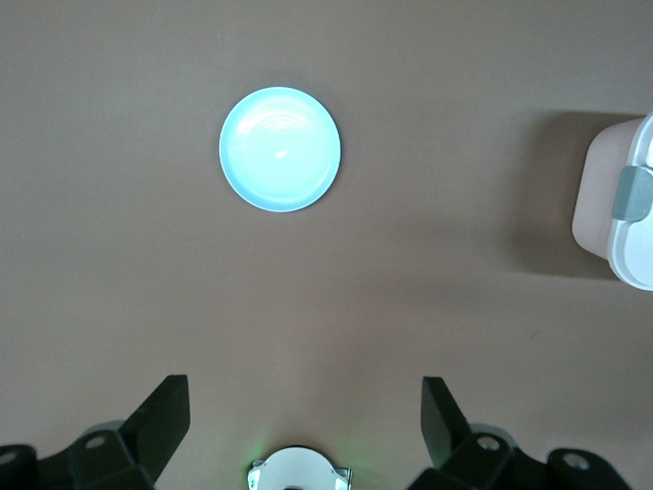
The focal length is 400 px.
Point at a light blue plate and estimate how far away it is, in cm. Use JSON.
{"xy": [280, 140], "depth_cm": 61.0}
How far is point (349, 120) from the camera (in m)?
0.606
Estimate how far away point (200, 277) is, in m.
0.670
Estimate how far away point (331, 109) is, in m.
0.603
